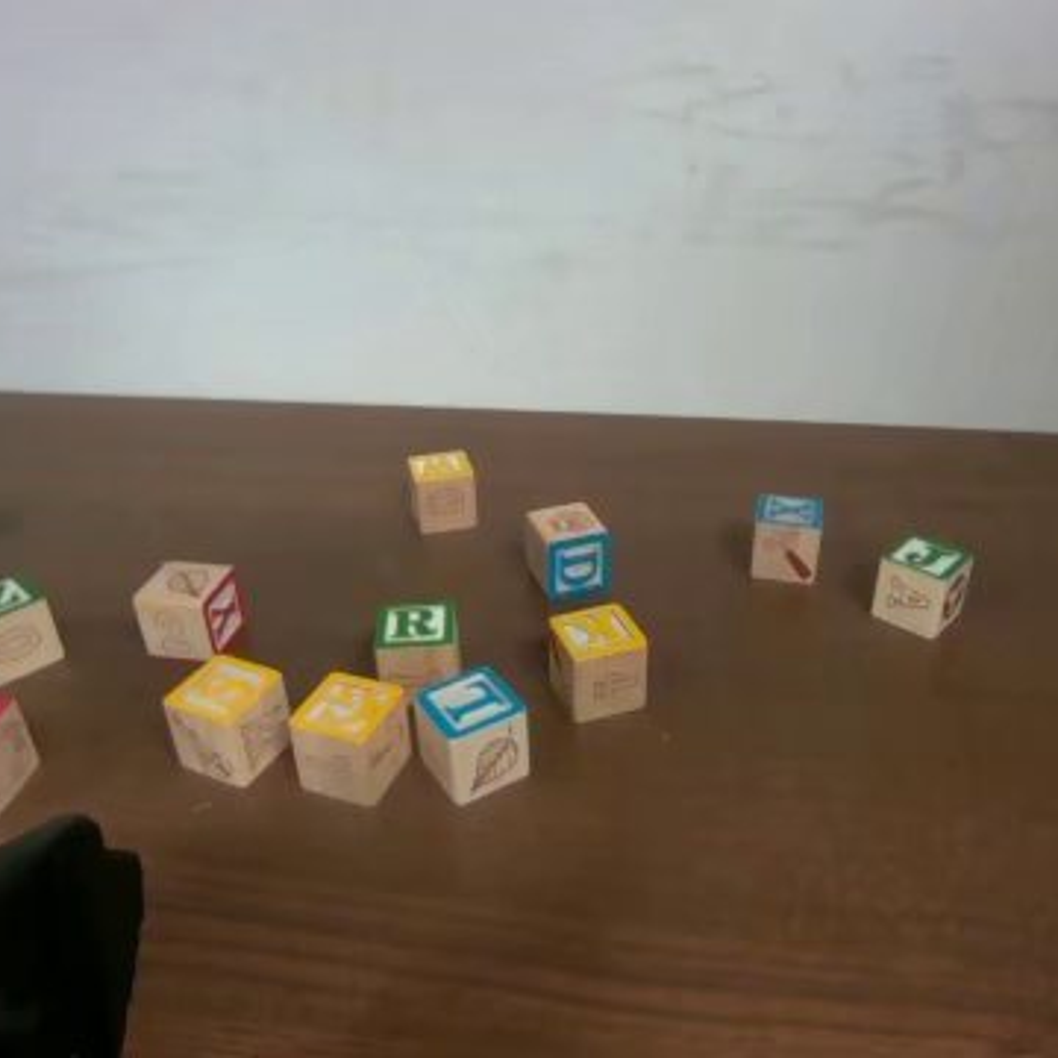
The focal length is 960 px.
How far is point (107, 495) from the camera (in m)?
0.54
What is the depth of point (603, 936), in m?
0.29
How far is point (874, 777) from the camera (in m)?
0.35
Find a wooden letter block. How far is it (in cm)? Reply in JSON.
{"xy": [224, 709], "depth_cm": 33.1}
